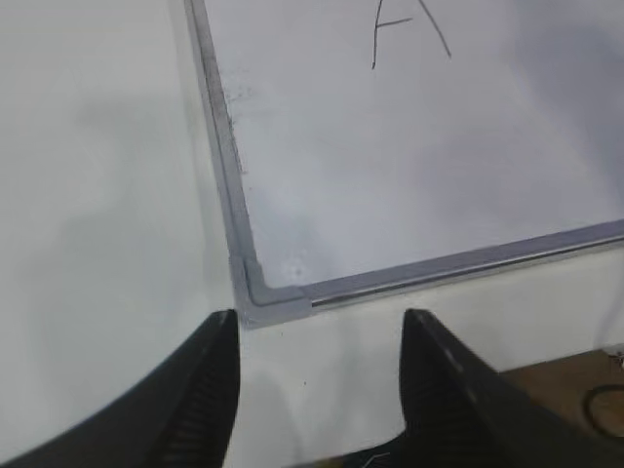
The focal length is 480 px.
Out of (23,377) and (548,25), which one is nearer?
(23,377)

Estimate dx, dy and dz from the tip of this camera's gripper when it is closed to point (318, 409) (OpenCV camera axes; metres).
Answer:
(0.002, 0.083, 0.170)

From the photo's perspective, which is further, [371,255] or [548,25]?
[548,25]

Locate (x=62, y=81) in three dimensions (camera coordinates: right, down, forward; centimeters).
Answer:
(-20.0, -11.0, 38.8)

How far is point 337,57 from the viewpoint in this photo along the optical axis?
0.407 meters

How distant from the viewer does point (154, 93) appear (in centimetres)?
38.6

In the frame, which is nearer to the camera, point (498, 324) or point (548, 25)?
point (498, 324)

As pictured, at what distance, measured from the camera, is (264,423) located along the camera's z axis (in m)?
0.286

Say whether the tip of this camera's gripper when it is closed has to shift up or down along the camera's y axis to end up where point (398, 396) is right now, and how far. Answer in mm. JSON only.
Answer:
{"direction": "down", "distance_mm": 78}

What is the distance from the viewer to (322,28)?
0.420 meters

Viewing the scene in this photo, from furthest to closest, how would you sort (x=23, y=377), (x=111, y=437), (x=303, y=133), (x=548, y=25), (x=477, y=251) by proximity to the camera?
(x=548, y=25) → (x=303, y=133) → (x=477, y=251) → (x=23, y=377) → (x=111, y=437)

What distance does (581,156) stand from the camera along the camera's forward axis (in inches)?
14.67

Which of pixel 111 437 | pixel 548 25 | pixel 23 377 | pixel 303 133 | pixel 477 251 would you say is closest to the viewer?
pixel 111 437

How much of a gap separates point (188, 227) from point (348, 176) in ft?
0.398

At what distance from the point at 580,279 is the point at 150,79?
14.05 inches

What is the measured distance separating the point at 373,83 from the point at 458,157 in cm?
9.4

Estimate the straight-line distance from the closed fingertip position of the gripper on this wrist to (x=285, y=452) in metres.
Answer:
0.192

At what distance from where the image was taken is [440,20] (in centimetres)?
42.9

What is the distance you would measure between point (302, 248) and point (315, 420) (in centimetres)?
10.9

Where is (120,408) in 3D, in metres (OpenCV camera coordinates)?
(-0.030, 0.030, 0.076)

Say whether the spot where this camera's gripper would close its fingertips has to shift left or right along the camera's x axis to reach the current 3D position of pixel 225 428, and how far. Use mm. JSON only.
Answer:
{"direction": "left", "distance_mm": 21}

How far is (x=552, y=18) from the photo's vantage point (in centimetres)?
43.6

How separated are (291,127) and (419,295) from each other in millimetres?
160

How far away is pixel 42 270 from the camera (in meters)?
0.320

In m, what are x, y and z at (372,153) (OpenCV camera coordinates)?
(0.047, -0.049, 0.366)

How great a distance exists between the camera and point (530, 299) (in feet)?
1.065

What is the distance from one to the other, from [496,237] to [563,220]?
52 millimetres
